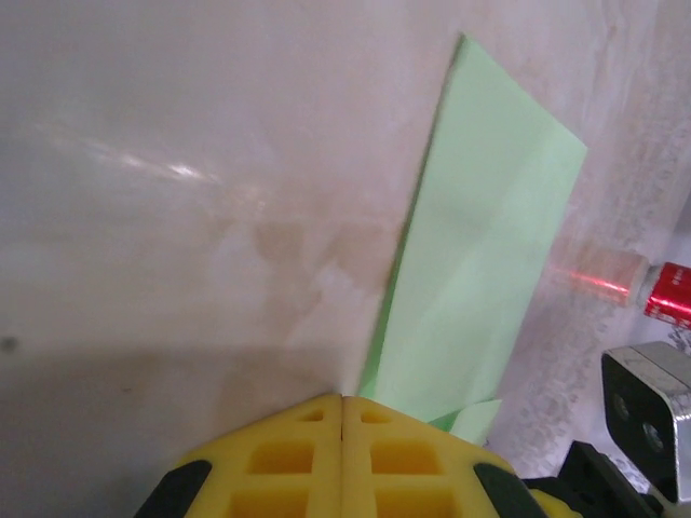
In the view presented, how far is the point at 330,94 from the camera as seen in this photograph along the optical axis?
6.6cm

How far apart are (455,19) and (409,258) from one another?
1.93 inches

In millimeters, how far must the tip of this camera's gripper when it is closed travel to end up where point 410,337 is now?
28

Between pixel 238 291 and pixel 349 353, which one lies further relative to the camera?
pixel 349 353

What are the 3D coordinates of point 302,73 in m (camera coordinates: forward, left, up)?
(0.061, 0.005, 0.027)

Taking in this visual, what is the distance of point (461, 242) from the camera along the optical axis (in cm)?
11.3

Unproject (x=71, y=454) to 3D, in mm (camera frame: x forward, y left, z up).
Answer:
(54, 34, -25)

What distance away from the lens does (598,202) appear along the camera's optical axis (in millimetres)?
208

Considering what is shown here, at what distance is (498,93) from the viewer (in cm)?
10.3

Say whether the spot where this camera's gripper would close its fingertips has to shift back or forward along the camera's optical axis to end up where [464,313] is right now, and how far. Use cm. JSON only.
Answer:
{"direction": "forward", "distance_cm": 3.6}

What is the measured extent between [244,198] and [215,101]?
0.044 ft

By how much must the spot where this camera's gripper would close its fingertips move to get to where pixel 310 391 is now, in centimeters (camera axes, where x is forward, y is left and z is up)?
(-0.8, 0.6, 0.8)

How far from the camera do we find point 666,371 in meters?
0.14

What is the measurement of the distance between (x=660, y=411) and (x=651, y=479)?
3.4 centimetres

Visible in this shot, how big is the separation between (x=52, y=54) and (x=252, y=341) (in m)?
0.05

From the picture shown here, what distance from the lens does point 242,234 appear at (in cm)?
6.2

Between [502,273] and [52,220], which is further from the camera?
[502,273]

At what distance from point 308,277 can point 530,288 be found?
12.6cm

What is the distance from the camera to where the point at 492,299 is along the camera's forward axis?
14.3 centimetres

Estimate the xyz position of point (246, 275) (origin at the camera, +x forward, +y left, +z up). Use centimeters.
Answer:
(6.5, 1.4, -0.2)

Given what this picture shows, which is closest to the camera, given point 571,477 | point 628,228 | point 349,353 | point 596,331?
point 349,353

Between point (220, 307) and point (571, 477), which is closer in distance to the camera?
point (220, 307)

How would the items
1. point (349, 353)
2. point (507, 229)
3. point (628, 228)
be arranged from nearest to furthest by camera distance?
point (349, 353), point (507, 229), point (628, 228)

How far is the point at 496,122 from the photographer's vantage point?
106 mm

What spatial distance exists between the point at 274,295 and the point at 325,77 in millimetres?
35

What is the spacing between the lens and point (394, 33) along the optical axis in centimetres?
7.1

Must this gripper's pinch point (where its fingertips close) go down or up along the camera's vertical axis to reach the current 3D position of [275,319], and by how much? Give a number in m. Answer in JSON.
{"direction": "up", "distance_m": 0.025}
